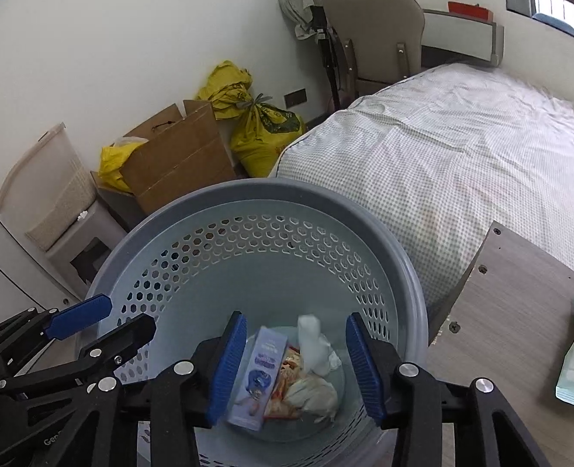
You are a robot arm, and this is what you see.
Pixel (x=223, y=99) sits 1040 mm from the camera.
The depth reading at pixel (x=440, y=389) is 60 mm.
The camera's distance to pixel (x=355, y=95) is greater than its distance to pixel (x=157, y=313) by 926 mm.
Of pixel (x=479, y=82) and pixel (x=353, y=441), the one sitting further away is pixel (x=479, y=82).
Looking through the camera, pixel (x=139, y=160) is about 731 mm away.
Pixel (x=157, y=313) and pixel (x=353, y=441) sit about 233 mm from each other.
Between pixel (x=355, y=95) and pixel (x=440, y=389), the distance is 1377 mm.
